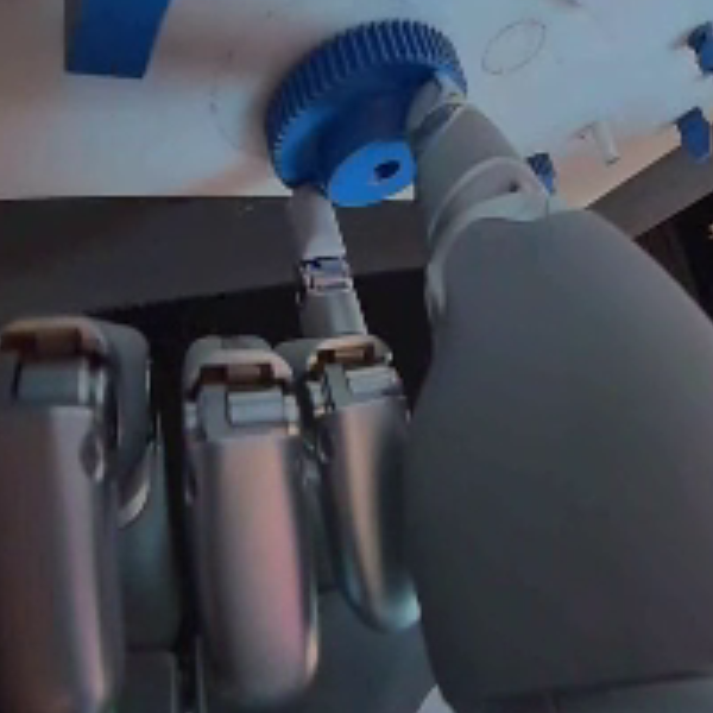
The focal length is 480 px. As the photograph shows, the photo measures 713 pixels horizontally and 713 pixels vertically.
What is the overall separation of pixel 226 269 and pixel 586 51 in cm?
18.0

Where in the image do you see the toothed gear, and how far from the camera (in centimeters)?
(351, 94), 11.6 centimeters

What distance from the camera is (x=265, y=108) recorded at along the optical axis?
12.8 centimetres

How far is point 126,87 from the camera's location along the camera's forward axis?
0.102 metres

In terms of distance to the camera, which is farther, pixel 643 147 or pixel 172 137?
pixel 643 147

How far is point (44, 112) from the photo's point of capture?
98 millimetres

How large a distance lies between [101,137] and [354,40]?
0.230ft

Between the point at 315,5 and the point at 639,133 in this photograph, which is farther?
the point at 639,133

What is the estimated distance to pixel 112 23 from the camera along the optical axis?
0.055 meters

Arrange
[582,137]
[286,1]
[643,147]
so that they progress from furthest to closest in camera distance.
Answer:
[643,147]
[582,137]
[286,1]

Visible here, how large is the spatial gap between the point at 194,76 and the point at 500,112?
11.7cm

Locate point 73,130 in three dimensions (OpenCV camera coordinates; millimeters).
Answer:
(-74, -44, 108)

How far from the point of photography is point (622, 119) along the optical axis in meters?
0.212

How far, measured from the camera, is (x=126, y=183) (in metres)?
0.137

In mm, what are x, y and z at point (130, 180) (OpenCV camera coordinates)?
(-71, -41, 137)

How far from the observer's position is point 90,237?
0.158 metres

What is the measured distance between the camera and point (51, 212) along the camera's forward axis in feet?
0.446

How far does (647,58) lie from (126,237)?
0.714 feet
